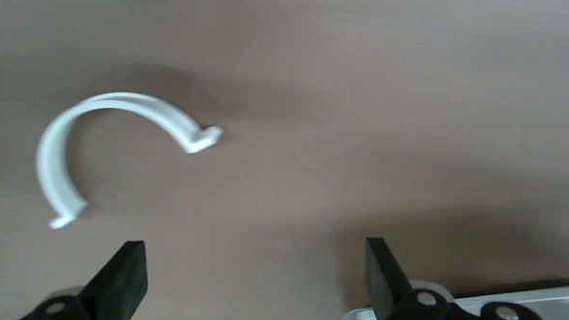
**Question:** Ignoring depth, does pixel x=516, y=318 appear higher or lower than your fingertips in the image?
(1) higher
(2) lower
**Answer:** (2) lower

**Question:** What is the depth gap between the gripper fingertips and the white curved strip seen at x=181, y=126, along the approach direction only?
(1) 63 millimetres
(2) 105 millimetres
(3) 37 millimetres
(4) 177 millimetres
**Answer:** (4) 177 millimetres

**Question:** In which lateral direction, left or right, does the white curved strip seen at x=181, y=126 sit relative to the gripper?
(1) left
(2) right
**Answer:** (1) left

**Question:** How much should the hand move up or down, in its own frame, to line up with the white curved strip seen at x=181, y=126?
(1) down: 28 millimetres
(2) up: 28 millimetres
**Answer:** (2) up: 28 millimetres

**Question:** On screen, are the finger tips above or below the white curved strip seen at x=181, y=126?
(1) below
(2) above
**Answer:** (1) below

